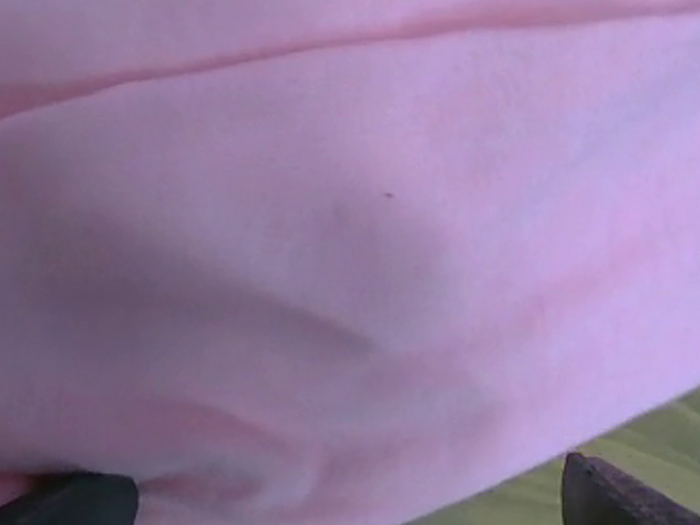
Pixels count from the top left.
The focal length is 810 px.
Operator: What's the camera's distance to the fabric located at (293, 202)? Round it. Don't use digits.
Robot: Fourteen centimetres
